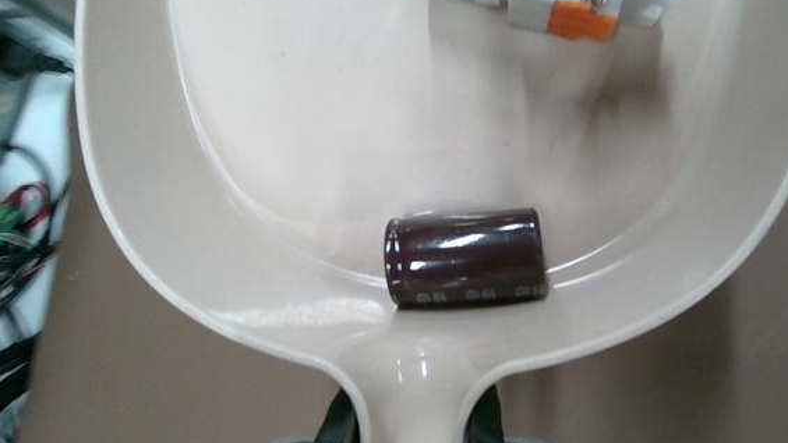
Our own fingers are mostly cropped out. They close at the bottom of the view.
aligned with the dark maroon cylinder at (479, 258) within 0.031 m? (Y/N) N
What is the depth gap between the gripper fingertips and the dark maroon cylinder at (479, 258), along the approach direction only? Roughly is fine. 2 cm from the fingertips.
